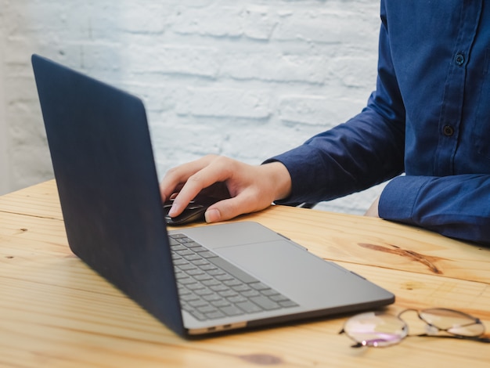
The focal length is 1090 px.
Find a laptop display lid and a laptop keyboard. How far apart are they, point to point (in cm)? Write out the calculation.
Laptop display lid: at (107, 186), depth ≈ 100.2 cm
Laptop keyboard: at (218, 284), depth ≈ 104.9 cm
Gap across the image ≈ 13.8 cm
Depth gap = 104.9 − 100.2 = 4.7 cm
Distance = √(gap across the image² + depth gap²) = √(13.8² + 4.7²) = 14.6 cm
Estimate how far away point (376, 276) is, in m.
1.140
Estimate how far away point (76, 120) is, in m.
1.040
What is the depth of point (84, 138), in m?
1.030
